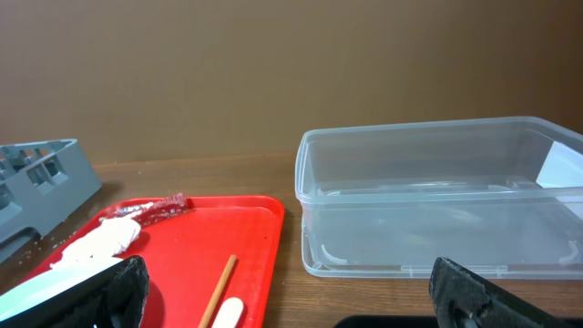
Tell me whether the jaws would still fall short of the wooden chopstick at pixel x=217, y=292 once pushed 8 cm along their axis.
yes
Sideways adjustment for the wooden chopstick at pixel x=217, y=292 in centimeters? Just the number. Positive means right.
-7.6
In the gripper frame, where vertically is the wooden chopstick at pixel x=217, y=292 compared with the gripper's line of pointing in centimeters? Just the number. Count down as positive.
18.1
